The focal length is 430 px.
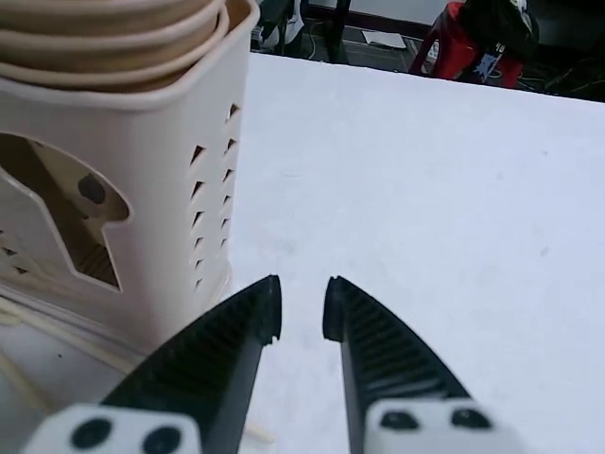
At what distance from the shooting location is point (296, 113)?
0.377 metres

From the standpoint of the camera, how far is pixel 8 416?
0.623ft

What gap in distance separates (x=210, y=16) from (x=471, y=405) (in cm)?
11.2

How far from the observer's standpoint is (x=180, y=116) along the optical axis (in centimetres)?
11.5

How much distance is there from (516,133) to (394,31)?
1884 mm

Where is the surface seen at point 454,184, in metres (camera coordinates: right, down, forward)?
(0.119, -0.035, 0.354)

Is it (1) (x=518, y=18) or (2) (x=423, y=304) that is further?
(1) (x=518, y=18)

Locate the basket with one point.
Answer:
[124,199]

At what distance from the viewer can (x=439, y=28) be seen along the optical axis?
1.402 meters

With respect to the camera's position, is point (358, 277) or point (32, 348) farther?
point (358, 277)

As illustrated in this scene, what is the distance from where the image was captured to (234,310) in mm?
122

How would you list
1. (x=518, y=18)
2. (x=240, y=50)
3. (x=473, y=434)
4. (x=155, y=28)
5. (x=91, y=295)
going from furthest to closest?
1. (x=518, y=18)
2. (x=91, y=295)
3. (x=240, y=50)
4. (x=155, y=28)
5. (x=473, y=434)

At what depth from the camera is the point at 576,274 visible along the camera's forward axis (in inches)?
12.38

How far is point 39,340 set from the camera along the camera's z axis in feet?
0.701

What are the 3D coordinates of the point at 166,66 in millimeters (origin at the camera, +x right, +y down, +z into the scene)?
(-36, -41, 109)

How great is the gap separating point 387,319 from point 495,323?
0.635 ft

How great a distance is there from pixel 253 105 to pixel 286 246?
6.03 inches

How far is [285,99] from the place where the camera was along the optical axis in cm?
38.6
